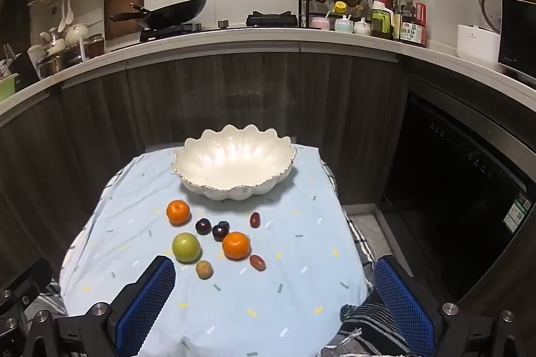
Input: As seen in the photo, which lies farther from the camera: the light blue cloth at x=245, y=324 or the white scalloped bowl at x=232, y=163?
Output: the white scalloped bowl
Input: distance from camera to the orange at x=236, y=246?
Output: 37.0 cm
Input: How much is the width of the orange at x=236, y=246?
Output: 4.5 cm
